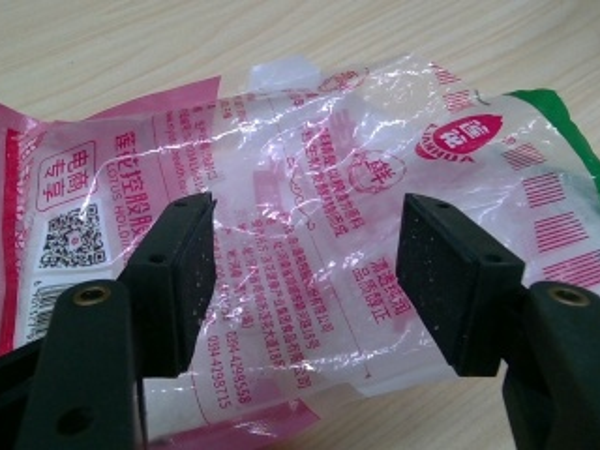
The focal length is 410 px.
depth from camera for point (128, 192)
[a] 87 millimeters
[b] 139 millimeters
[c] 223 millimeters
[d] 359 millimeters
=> [b] 139 millimeters
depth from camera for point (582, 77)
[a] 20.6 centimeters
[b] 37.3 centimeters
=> [a] 20.6 centimeters
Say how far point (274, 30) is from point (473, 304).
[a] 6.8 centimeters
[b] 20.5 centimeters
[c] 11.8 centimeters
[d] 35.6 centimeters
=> [b] 20.5 centimeters
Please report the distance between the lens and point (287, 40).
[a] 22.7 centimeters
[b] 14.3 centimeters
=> [a] 22.7 centimeters
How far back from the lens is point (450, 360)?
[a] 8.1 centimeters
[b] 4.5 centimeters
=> [a] 8.1 centimeters
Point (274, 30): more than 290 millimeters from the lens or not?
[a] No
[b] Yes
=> [a] No
